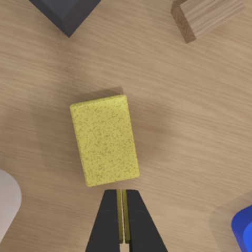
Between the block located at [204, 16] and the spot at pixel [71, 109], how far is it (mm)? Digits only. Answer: 157
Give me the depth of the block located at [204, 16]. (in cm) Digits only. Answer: 24
